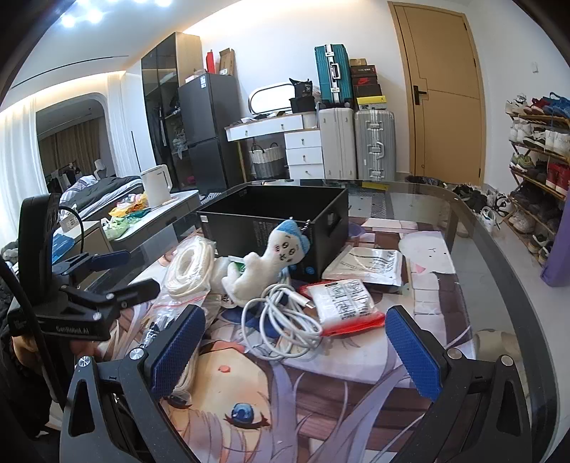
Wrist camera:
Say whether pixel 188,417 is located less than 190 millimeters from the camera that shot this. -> Yes.
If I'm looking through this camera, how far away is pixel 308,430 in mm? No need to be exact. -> 106 millimeters.
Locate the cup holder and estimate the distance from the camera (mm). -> Can't see any cup holder.
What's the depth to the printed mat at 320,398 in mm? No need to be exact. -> 126 millimeters.
